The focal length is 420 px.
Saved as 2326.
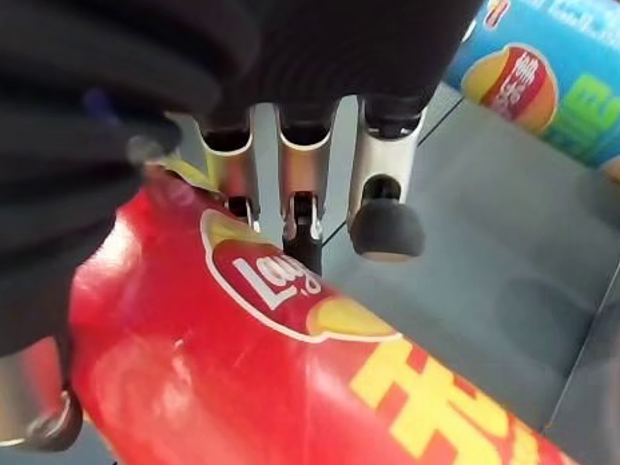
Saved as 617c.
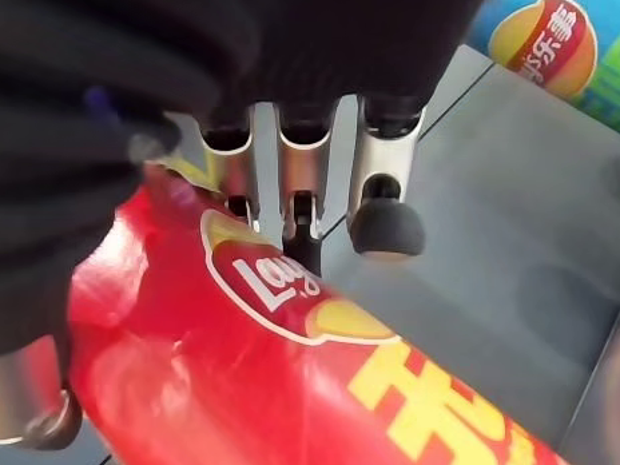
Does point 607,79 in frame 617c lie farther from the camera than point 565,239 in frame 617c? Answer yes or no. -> no
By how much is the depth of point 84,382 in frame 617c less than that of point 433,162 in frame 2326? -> 37.8 cm
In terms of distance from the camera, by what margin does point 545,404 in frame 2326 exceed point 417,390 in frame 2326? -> 24.8 cm
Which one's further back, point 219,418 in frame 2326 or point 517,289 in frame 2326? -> point 517,289 in frame 2326
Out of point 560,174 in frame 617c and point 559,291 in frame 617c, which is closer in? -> point 559,291 in frame 617c
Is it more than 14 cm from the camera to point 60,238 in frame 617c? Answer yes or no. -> no
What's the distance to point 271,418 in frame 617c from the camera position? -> 7.3 cm
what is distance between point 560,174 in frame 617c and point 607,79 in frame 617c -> 29.0 cm
